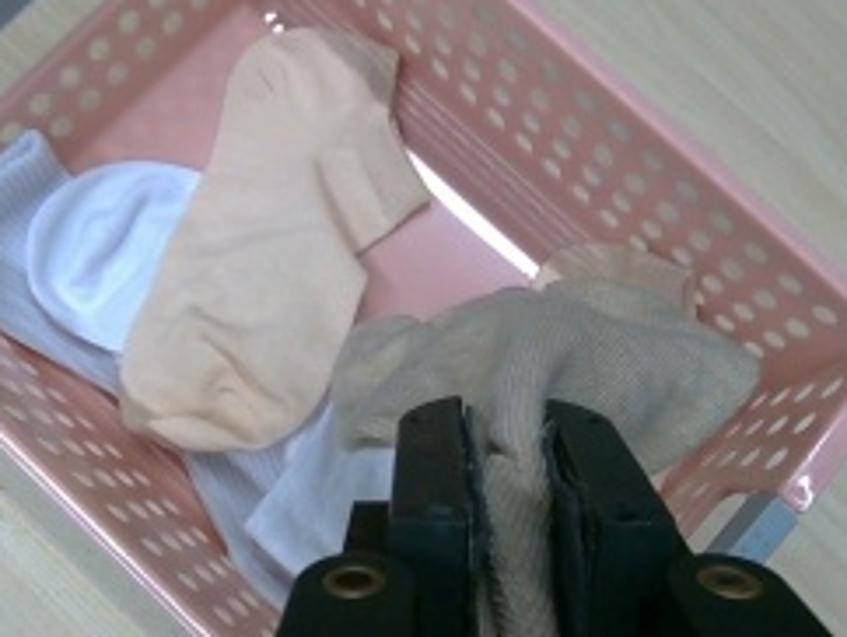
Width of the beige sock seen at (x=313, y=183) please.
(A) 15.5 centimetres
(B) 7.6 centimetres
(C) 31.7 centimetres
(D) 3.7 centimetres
(B)
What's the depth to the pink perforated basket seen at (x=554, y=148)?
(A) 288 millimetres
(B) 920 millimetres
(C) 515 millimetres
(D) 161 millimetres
(A)
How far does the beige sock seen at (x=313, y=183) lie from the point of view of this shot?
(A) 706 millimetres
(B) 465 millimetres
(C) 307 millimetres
(C)
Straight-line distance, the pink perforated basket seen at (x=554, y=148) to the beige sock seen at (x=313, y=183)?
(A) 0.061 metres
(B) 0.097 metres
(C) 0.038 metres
(B)
